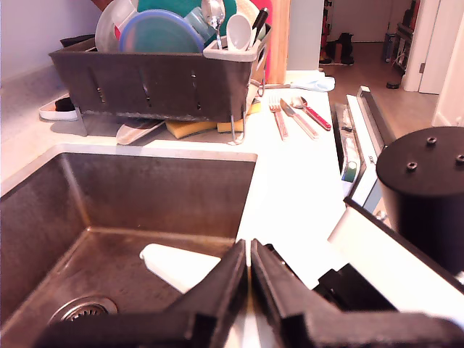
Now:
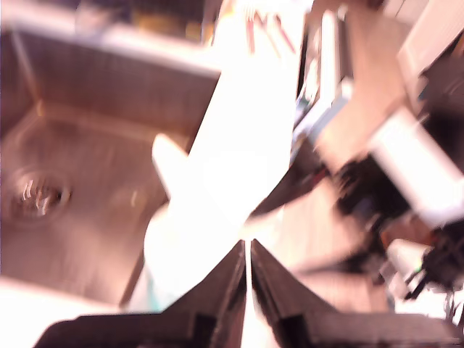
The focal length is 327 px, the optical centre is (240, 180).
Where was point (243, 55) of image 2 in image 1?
[277, 141]
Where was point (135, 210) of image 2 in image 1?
hidden
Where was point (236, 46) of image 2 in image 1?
[268, 135]
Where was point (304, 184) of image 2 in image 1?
hidden
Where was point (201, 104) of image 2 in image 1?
[242, 197]
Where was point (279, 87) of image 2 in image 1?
[320, 162]
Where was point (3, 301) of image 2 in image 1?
out of view
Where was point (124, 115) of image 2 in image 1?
[168, 223]
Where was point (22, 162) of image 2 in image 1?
[71, 288]
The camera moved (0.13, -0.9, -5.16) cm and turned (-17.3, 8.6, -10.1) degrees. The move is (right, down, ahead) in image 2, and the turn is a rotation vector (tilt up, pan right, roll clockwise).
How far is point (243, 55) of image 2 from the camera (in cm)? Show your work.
In image 1: (277, 141)
Lens distortion: small
With the camera's turn undone = (277, 141) rotated by (17.3, -8.6, 10.1) degrees = (245, 38)
Parallax in y = 38 - 55 = -17 px
Pixels from centre = 38 - 180 = -142 px
Depth = (focal length * move down - pixels from centre * move ahead) / parallax = (327 * (-0.9) - (-142) * (-5.16)) / (-17) = (-294.3 - 732.72) / (-17) = -1027.02 / (-17) = 60.4 cm
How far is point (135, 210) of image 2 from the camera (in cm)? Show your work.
In image 1: hidden, so can't triangulate
Estimated depth: about 56.6 cm
